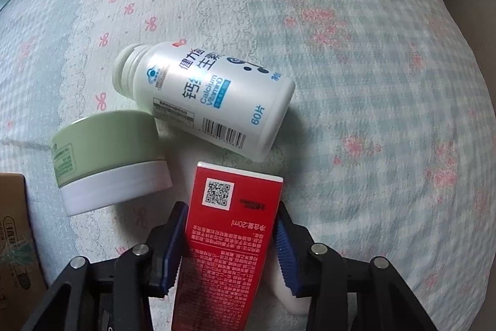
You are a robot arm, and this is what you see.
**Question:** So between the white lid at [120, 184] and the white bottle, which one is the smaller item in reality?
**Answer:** The white lid

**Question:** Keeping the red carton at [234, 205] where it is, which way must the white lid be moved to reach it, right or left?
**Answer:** Right

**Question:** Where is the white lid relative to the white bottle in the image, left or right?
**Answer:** Left

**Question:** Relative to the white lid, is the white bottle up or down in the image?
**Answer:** Up

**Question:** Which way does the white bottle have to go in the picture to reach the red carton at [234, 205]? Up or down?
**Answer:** Down

